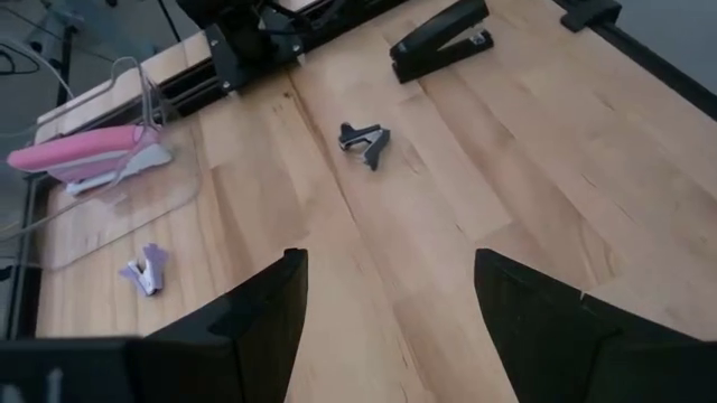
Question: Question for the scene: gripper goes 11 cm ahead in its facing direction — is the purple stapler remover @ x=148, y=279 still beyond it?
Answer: yes

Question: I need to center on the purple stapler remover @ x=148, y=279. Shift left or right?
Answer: left

